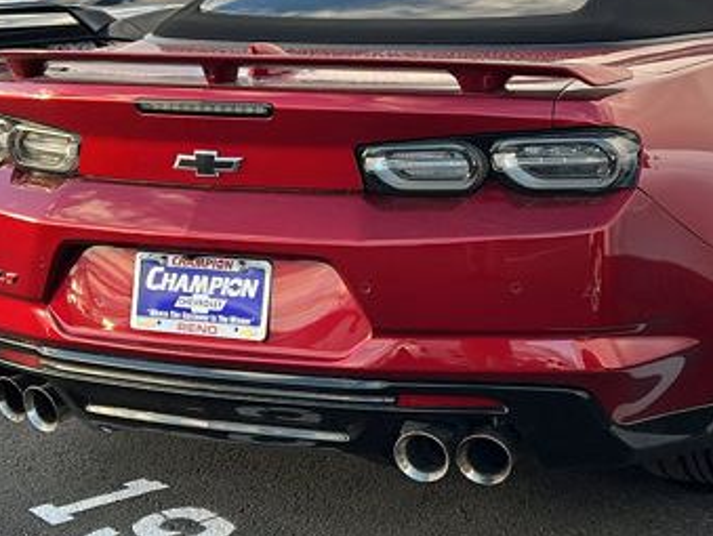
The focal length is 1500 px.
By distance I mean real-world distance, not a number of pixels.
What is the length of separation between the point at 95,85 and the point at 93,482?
46.5 inches

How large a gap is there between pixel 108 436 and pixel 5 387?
75cm

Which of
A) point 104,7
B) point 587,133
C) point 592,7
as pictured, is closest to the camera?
point 587,133

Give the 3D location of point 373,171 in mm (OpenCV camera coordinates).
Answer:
(35, -200, 3105)

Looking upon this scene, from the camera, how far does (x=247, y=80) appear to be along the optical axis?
10.6 ft

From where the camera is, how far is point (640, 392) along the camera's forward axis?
315 centimetres

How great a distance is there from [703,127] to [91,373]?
148 cm

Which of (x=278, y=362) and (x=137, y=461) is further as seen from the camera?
(x=137, y=461)

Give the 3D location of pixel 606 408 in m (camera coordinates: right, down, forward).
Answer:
(0.52, 0.29, 3.11)

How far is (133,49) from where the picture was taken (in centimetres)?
377

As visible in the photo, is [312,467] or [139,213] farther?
[312,467]

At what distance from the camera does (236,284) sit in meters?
3.21

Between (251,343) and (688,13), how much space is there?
60.5 inches

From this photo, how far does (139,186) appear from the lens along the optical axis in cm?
332

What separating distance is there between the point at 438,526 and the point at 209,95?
1217mm

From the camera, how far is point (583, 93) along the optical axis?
3.07 m

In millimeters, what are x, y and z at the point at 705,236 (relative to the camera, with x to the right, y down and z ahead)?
(763, -68, 3257)

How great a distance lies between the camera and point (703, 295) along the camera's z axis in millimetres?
3246

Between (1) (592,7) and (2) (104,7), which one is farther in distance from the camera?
(2) (104,7)

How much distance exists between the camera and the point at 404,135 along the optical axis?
307cm

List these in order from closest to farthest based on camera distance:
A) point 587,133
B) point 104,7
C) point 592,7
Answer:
point 587,133 → point 592,7 → point 104,7

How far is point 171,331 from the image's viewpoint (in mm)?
3271

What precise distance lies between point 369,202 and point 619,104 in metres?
0.56
